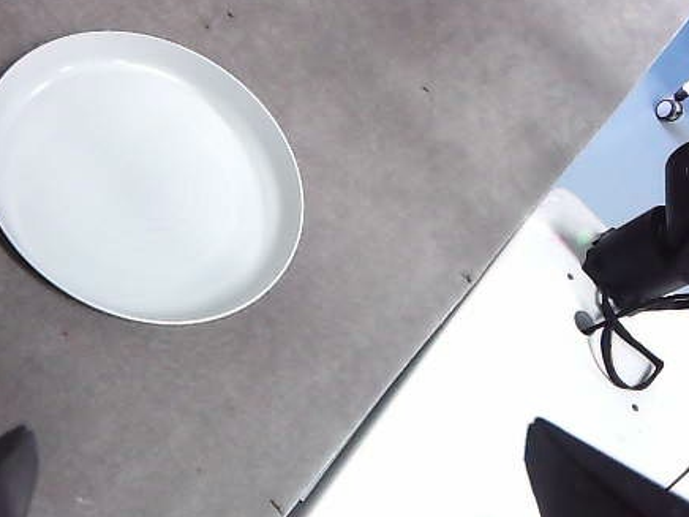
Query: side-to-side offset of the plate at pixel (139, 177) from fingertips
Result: 8.5 centimetres left
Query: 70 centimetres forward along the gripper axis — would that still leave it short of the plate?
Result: Nope
